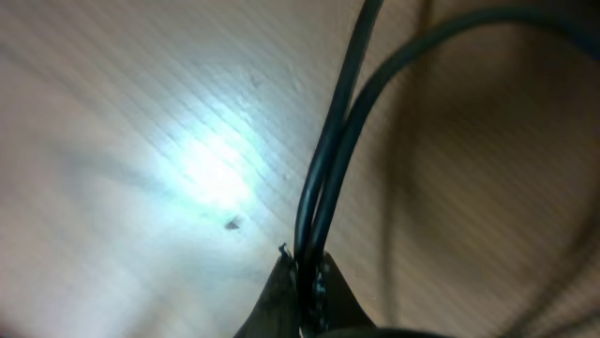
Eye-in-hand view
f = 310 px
Comparing how far the surface at (134, 225) and the surface at (306, 147) are from the camera, the nearer is the surface at (306, 147).
Along the camera's viewing axis, the surface at (224, 21) is 0.126 metres out.
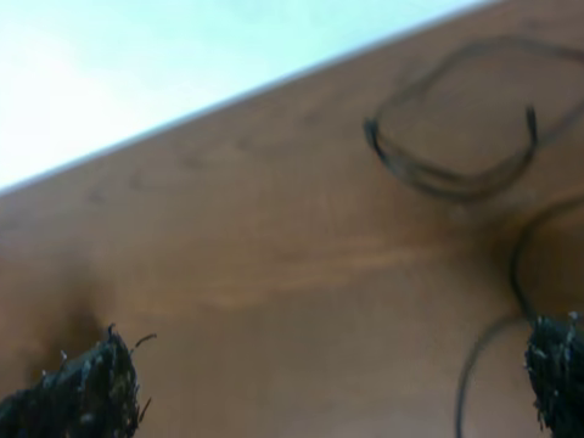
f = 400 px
Comparing how far the surface at (388, 245) and the surface at (38, 279) are from the camera, the nearer is the surface at (388, 245).
Along the camera's viewing axis, the surface at (364, 88) is 0.535 metres out.
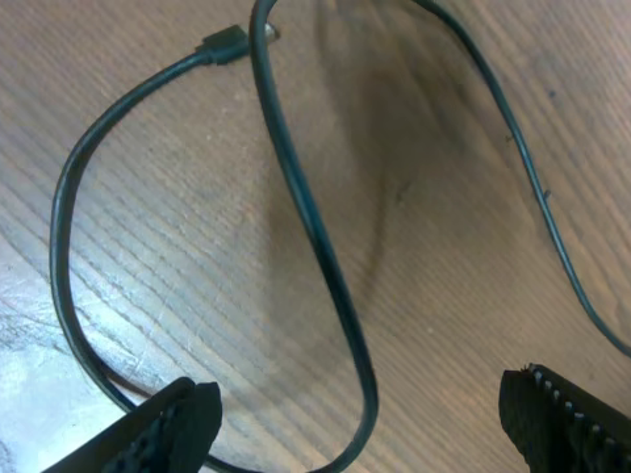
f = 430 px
Comparing how far the surface at (606, 120) and the surface at (34, 195) are from the camera, the nearer is the surface at (34, 195).
Along the camera's viewing axis, the surface at (498, 264) is 0.230 metres out.
